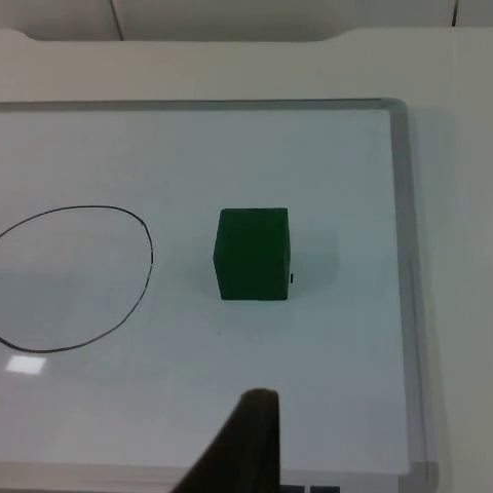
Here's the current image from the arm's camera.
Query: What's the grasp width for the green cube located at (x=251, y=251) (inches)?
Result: Looks like 2.0in.
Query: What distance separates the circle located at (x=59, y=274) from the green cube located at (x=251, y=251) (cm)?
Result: Estimated: 16.9cm.
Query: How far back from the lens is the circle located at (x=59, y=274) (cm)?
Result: I'd say 48.9cm.
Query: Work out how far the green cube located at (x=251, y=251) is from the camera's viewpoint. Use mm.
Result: 423mm or so.
